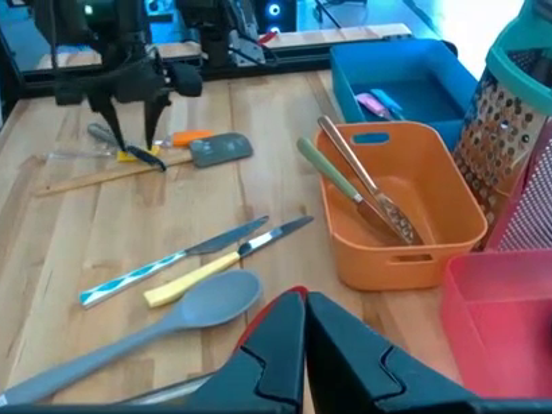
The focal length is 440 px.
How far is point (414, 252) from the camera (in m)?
0.388
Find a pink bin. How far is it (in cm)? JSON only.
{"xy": [505, 287], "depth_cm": 42.5}
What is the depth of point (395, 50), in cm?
73.0
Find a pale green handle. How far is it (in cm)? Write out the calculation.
Location: (314, 155)
Opposite edges: (298, 140), (356, 198)
Size in the image = sqrt((356 - 298)^2 + (198 - 140)^2) = 82 px
Physical size ≈ 9.8 cm
Depth = focal length * physical size / size in the image = 440 * 9.8 / 82 = 52.6 cm
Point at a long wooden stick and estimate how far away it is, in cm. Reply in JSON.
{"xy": [133, 167], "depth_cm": 61.2}
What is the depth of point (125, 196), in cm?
57.4
